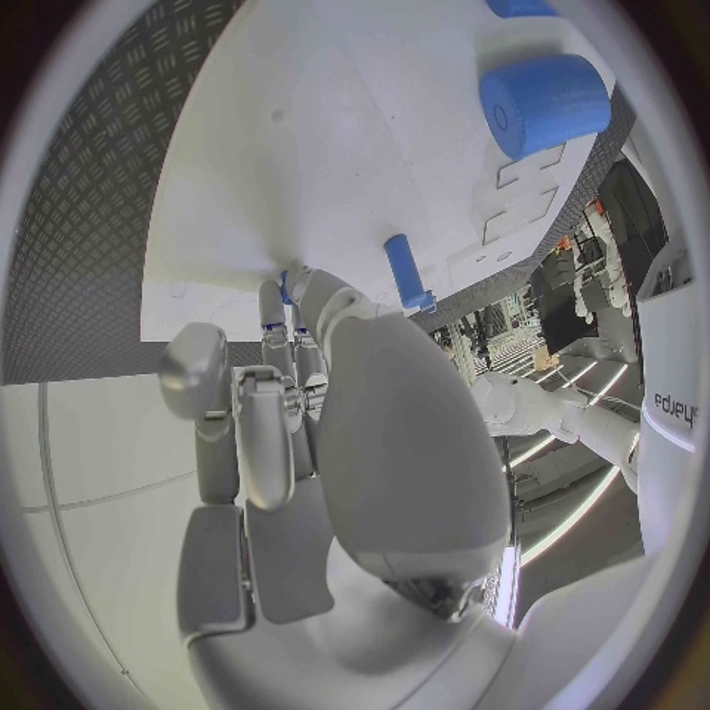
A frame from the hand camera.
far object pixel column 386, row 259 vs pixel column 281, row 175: Pixel column 386, row 259.
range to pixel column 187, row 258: 9 cm.
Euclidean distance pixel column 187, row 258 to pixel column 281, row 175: 7 cm.
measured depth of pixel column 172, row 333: 16 cm.
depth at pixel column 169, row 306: 12 cm.
